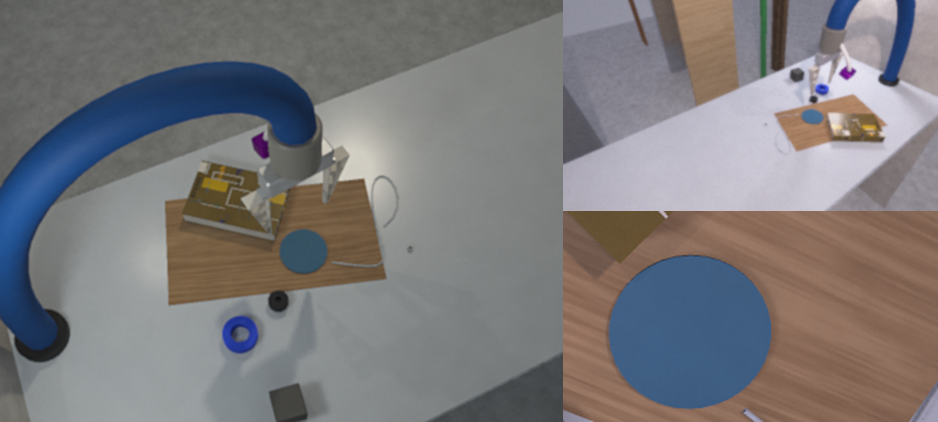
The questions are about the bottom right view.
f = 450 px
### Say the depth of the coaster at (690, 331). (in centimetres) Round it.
Its depth is about 24 centimetres.

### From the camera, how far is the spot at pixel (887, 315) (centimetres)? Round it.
Close to 26 centimetres.

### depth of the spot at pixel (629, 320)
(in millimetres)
Around 235 millimetres.

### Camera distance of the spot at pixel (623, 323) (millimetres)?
Around 235 millimetres.

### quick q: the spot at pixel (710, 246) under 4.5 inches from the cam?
No

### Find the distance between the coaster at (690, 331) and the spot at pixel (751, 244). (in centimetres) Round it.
About 6 centimetres apart.

